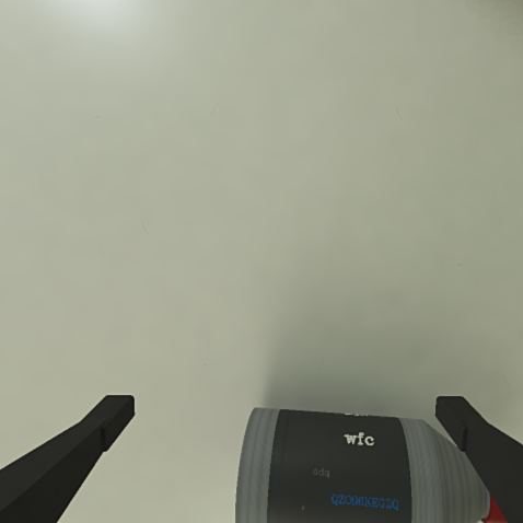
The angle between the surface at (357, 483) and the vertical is 61 degrees.
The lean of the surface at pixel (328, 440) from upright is 27 degrees.
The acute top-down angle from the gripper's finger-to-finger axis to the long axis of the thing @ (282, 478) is 1 degree.
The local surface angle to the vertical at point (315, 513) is 86 degrees.
